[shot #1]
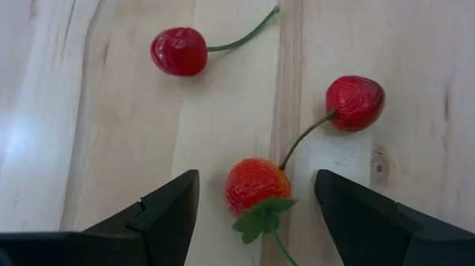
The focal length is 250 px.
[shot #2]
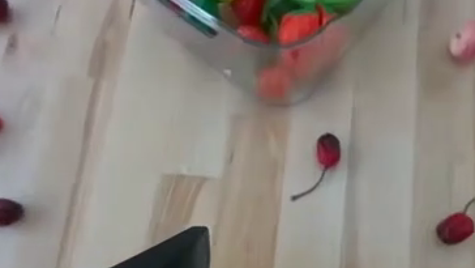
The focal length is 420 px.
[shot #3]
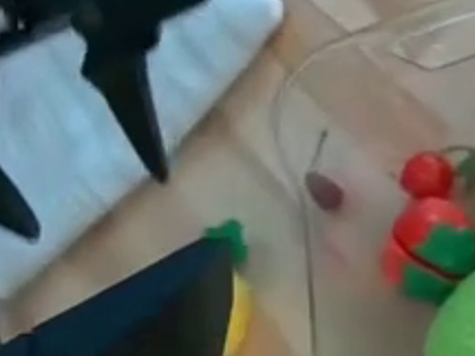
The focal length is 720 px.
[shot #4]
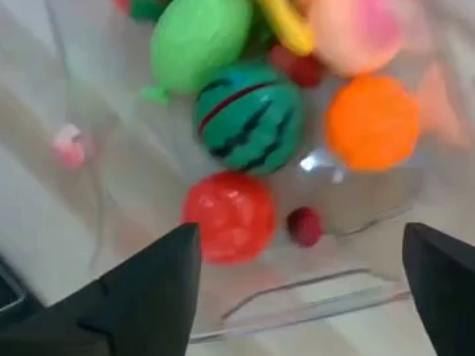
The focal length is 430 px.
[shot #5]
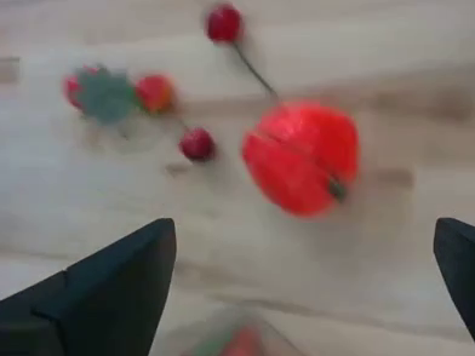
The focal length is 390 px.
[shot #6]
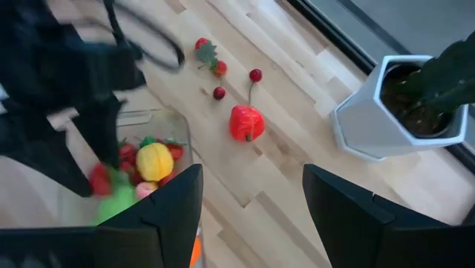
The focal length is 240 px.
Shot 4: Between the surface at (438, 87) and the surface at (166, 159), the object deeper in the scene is the surface at (166, 159).
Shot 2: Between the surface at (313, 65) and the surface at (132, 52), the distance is 13.9 cm.
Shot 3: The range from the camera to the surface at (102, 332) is 8.0 cm.
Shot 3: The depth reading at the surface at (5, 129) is 52.3 cm.
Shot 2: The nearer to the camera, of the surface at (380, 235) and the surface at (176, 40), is the surface at (380, 235).
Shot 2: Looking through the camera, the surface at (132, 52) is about 34.2 cm away.
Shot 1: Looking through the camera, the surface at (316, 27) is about 12.3 cm away.
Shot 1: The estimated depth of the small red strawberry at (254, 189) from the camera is 9.5 cm.
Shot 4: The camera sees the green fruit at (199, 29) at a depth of 23.1 cm.
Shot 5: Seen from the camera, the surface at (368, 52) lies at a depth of 21.8 cm.
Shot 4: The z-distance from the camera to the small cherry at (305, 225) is 24.6 cm.
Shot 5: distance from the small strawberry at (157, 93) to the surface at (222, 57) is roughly 5.0 cm
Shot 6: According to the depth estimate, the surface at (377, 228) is 6.1 cm from the camera.
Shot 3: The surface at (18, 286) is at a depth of 47.0 cm.
